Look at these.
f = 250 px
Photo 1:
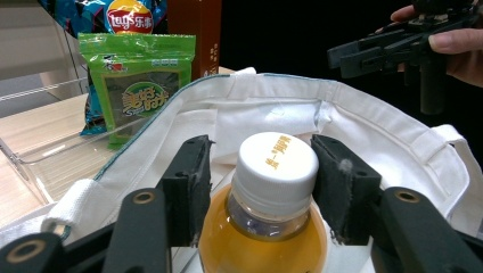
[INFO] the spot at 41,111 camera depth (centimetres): 41.0
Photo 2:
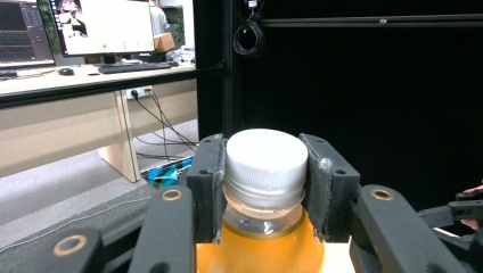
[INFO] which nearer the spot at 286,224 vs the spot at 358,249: spot at 358,249
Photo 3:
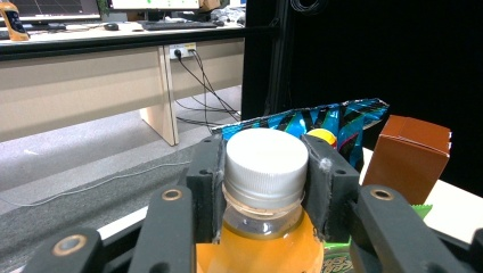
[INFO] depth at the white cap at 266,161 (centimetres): 8.3
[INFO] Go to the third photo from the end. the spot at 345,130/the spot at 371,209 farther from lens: spot at 345,130
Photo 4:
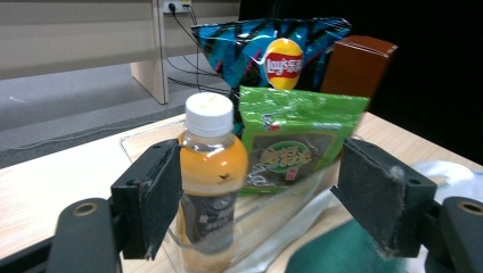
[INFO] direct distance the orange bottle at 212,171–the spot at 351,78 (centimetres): 17.1
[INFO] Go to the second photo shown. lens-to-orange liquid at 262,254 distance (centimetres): 8.5
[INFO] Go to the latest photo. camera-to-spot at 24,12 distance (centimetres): 101.5
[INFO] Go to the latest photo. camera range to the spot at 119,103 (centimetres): 164.6
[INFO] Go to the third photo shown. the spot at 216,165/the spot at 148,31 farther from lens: spot at 148,31
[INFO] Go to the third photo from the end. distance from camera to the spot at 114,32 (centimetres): 159.7
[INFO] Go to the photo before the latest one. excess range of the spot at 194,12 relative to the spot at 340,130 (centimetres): 149.6
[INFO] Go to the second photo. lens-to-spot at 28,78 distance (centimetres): 127.2
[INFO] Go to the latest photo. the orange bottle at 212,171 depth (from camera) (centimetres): 16.1
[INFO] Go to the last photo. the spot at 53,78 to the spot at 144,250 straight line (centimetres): 224.2
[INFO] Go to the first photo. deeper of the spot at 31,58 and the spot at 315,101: spot at 31,58
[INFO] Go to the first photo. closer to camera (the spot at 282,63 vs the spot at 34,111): spot at 34,111
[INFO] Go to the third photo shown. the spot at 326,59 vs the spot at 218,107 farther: spot at 218,107
